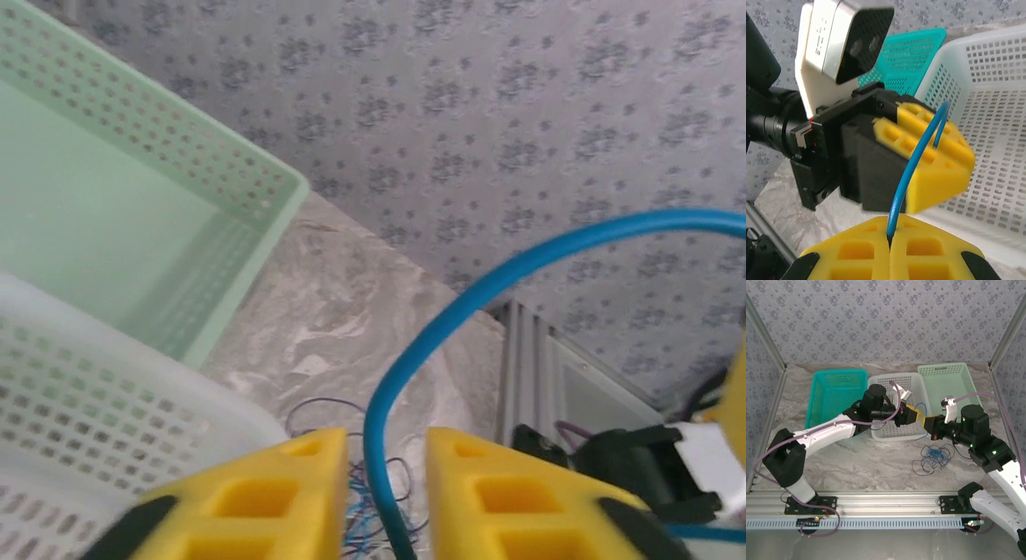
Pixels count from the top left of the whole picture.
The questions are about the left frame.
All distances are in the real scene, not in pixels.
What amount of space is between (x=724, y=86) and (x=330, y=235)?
1.431 feet

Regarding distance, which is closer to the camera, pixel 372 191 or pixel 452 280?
pixel 372 191

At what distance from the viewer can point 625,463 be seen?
330mm

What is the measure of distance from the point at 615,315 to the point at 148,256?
0.585 meters

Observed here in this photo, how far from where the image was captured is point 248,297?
0.408 meters

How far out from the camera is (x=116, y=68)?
38.4 cm

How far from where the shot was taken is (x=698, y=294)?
1.925 feet

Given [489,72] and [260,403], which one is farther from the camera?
[489,72]

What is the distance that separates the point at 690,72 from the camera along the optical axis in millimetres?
459

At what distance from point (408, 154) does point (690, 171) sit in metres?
0.324

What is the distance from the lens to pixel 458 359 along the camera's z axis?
1.670ft

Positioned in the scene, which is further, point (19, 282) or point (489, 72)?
point (489, 72)

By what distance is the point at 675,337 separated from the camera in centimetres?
63.0

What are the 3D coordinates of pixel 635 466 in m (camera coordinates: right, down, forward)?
(0.185, 0.134, 0.327)

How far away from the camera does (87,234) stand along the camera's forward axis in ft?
1.173

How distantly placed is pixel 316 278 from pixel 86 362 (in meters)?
0.271

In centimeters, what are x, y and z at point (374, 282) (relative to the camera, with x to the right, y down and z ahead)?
(-0.4, 0.2, 51.6)

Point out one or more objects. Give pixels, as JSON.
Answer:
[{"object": "blue cable", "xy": [380, 461]}]
